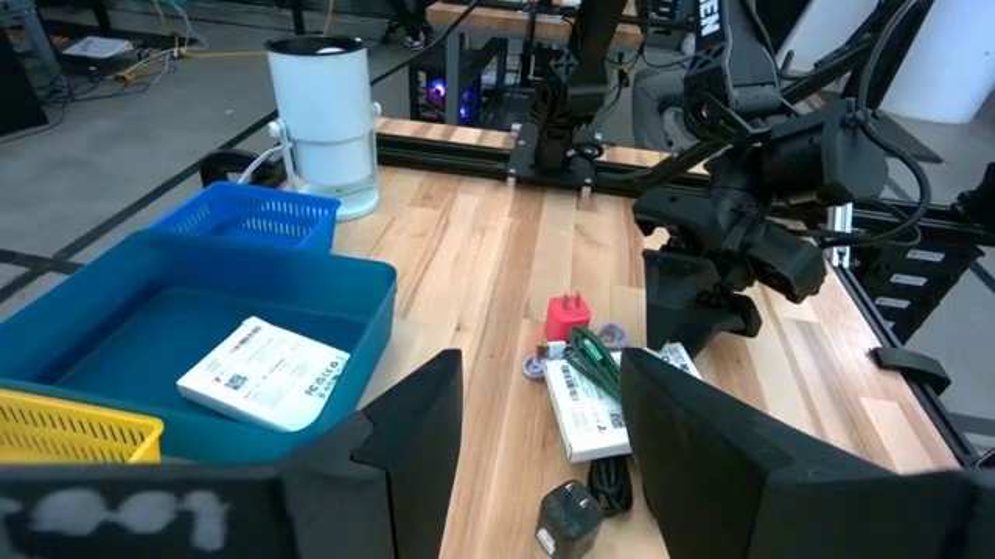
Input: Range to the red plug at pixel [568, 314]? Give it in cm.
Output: Approximately 45.2 centimetres
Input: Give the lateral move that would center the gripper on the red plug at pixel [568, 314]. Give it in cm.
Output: Right 4.9 centimetres
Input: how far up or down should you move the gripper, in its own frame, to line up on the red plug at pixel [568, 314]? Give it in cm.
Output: Down 12.4 centimetres
